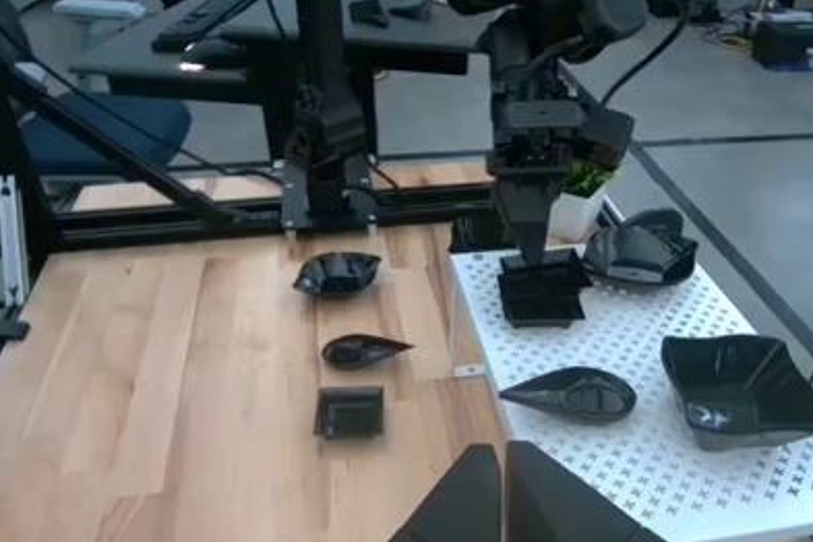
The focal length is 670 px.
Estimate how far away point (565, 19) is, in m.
0.487
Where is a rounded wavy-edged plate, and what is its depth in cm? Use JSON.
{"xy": [636, 243], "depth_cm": 57.1}
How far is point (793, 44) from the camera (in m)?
3.890
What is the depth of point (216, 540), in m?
0.535
